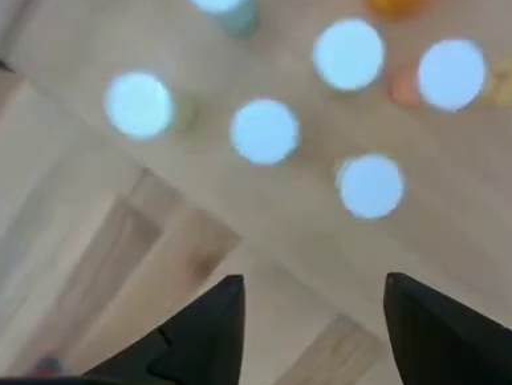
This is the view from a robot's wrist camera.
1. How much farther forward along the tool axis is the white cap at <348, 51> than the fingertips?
8.5 cm
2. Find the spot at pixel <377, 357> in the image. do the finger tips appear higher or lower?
higher
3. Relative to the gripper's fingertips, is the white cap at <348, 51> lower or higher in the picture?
higher
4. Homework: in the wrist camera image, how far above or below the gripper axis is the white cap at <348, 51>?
6.0 cm up
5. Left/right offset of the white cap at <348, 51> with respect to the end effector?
1.9 cm right
